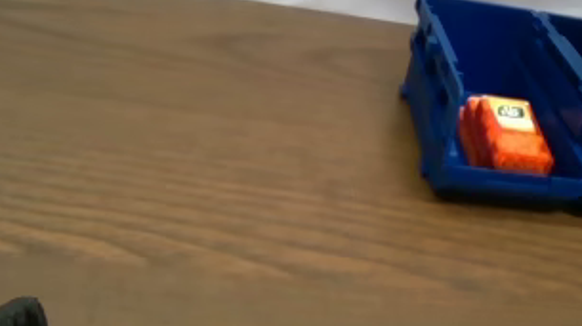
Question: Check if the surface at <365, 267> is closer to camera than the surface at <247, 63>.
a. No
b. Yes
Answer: b

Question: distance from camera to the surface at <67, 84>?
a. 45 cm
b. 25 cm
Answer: a

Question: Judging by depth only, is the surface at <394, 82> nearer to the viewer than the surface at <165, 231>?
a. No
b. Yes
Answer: a

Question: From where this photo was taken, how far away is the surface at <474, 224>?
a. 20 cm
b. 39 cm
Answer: b

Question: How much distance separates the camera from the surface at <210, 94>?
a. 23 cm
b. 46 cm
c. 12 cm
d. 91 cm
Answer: b

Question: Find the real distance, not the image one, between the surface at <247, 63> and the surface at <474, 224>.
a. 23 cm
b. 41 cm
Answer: a

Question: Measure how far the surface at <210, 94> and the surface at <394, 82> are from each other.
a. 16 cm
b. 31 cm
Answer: a

